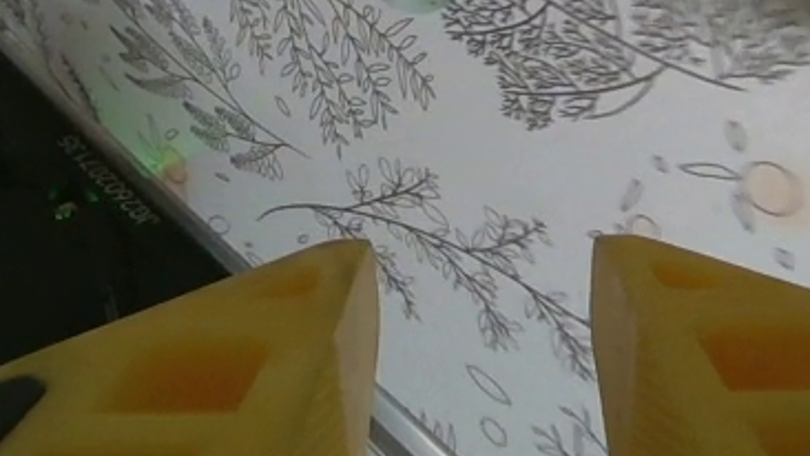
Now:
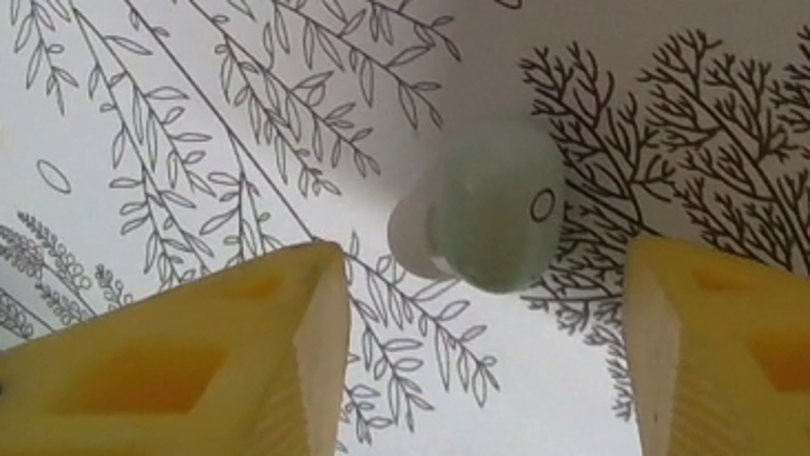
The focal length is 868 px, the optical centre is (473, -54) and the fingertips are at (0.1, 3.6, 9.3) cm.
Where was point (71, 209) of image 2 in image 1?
out of view
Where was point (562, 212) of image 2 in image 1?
out of view
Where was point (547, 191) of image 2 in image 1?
out of view
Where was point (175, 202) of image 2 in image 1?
out of view
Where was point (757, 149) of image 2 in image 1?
out of view
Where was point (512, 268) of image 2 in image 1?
[440, 12]
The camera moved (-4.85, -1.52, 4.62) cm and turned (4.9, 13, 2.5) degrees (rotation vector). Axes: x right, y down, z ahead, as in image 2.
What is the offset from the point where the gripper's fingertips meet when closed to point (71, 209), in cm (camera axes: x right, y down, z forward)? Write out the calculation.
Match in image 1: out of view, so can't triangulate
Depth by eye: about 14.6 cm
Right of the camera = (x - centre x) * depth / focal length = (71 - 473) * 14.6 / 868 = -6.8 cm
Down from the camera = (y - centre y) * depth / focal length = (209 - (-54)) * 14.6 / 868 = 4.4 cm
From the fingertips = (right, down, depth) - fingertips = (-6.8, 4.4, 14.6) - (0.1, 3.6, 9.3) = (-6.9, 0.8, 5.3) cm
Is that point where the fingertips would close? no
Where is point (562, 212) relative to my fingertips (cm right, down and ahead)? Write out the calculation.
Match in image 1: out of view, so can't triangulate
Depth by eye: about 10.8 cm
Right of the camera = (x - centre x) * depth / focal length = (562 - 473) * 10.8 / 868 = 1.1 cm
Down from the camera = (y - centre y) * depth / focal length = (212 - (-54)) * 10.8 / 868 = 3.3 cm
From the fingertips = (right, down, depth) - fingertips = (1.1, 3.3, 10.8) - (0.1, 3.6, 9.3) = (1.0, -0.3, 1.5) cm
Is that point where the fingertips would close? maybe
